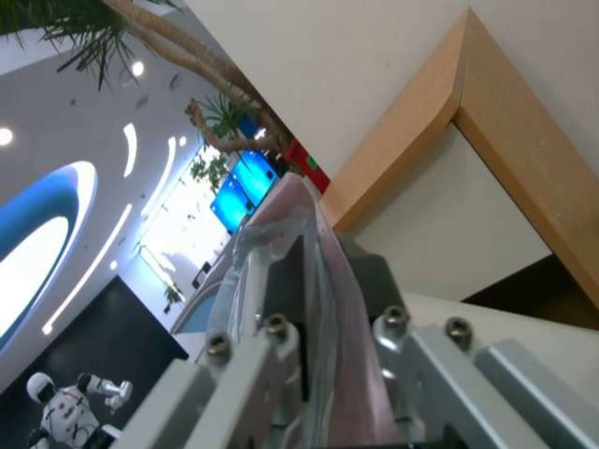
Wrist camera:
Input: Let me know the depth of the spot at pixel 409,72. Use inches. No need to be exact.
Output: ~24in
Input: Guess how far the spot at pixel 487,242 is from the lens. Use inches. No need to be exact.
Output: ~13in
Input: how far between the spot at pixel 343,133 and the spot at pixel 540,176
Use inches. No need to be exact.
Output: ~18in
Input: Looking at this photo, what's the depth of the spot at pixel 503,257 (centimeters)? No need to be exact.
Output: ~33cm
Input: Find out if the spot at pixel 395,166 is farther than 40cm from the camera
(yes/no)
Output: no
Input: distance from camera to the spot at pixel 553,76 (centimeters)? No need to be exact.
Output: ~51cm
